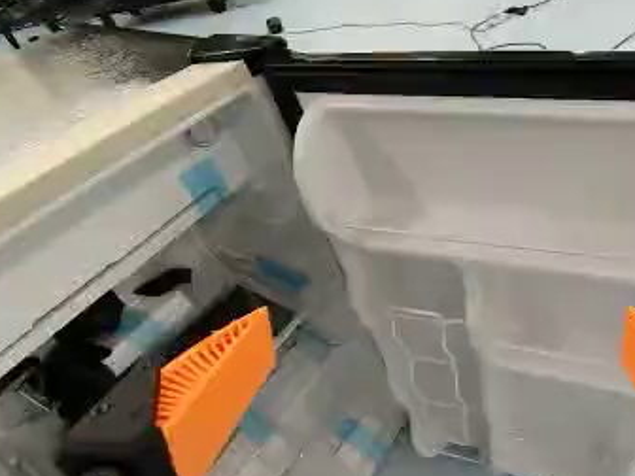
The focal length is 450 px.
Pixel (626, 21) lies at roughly 200.4 cm from the camera.
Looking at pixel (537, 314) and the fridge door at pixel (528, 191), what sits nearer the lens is the fridge door at pixel (528, 191).
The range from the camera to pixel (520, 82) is 32.6 cm.
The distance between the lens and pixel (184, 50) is 51.2 cm.
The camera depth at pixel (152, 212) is 53.8 cm.
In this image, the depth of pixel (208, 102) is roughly 44.9 cm.
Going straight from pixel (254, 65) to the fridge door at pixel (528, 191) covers 29.1 cm.
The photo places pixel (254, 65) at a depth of 46.1 cm.
